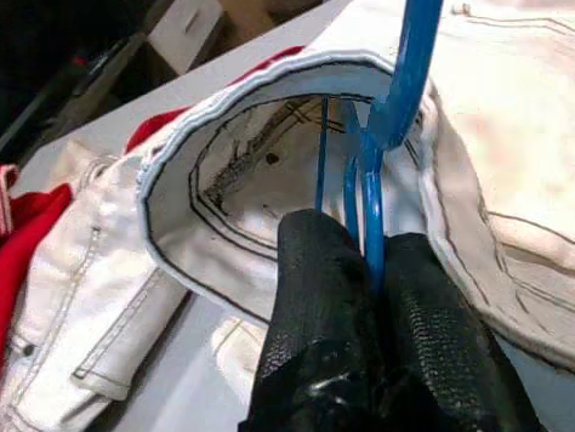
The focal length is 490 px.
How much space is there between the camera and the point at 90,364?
33.7cm

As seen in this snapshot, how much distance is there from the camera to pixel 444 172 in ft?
0.27

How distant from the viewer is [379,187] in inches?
3.39

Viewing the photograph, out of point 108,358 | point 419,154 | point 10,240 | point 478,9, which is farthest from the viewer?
point 10,240

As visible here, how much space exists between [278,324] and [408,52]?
40 mm

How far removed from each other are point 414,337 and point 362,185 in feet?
0.11

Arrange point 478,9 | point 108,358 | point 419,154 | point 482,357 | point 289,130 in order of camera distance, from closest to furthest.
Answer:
point 482,357 → point 419,154 → point 289,130 → point 478,9 → point 108,358

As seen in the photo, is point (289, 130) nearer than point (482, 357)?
No

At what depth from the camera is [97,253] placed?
1.223 feet

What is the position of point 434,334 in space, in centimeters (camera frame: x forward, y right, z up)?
(6.3, 1.9, -1.5)

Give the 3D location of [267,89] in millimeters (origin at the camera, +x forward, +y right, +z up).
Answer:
(86, -3, 22)

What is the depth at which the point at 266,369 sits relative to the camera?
2.55 inches

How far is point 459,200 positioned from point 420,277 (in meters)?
0.02

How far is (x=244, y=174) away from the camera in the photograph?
0.458 ft

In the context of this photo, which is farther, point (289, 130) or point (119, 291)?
point (119, 291)

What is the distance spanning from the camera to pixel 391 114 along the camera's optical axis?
7.0 centimetres

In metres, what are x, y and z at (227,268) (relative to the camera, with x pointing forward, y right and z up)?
(0.127, -0.015, -0.013)

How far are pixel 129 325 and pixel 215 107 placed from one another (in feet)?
0.94

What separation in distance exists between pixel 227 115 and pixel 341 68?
0.02 m

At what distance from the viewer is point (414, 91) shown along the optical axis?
0.07 m

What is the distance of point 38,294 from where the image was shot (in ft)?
1.26
